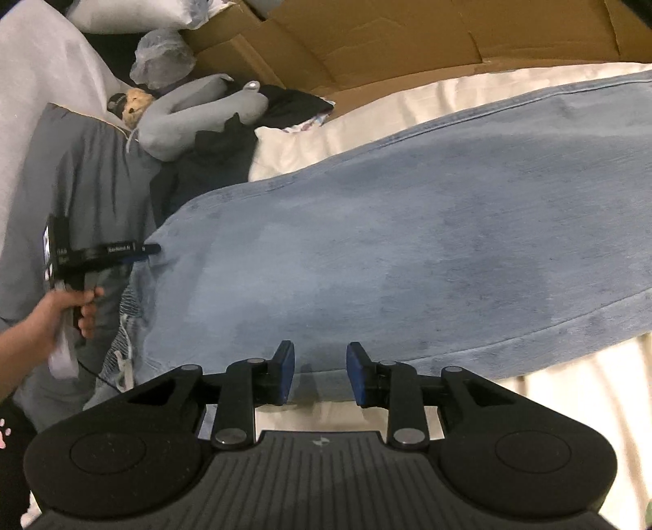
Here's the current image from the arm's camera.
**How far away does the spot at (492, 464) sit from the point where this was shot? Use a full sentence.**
The spot at (492, 464) appears at a camera distance of 5 cm.

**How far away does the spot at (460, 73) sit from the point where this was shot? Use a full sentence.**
The spot at (460, 73) appears at a camera distance of 32 cm.

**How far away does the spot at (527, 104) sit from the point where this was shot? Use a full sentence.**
The spot at (527, 104) appears at a camera distance of 20 cm.

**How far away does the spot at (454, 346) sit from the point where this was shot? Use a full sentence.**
The spot at (454, 346) appears at a camera distance of 15 cm.

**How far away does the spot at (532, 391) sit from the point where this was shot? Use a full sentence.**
The spot at (532, 391) appears at a camera distance of 12 cm.

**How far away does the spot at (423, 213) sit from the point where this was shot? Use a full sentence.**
The spot at (423, 213) appears at a camera distance of 21 cm.

